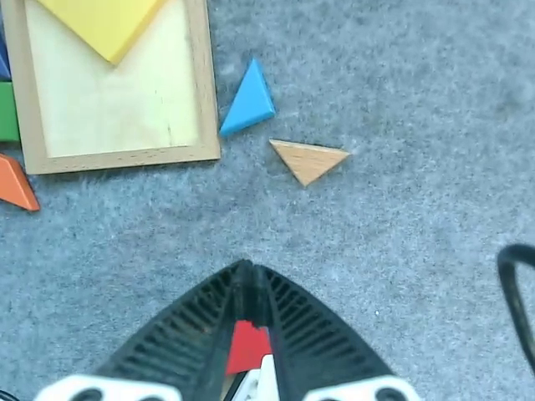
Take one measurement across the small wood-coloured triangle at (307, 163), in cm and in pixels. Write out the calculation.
True size ≈ 2.4 cm
Edges: (304, 185), (310, 144)
Size in the image = √((310 - 304)² + (185 - 144)²) = 41 px
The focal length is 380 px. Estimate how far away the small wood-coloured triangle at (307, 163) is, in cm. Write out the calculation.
Distance from the camera = focal length · true size / size in the image = 380 · 2.4 / 41 = 22.2 cm
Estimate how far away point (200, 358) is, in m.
0.084
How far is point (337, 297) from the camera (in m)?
0.234
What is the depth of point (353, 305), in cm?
23.4
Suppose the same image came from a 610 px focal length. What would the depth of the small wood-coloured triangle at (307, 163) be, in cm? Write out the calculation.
Distance from the camera = focal length · true size / size in the image = 610 · 2.4 / 41 = 35.7 cm
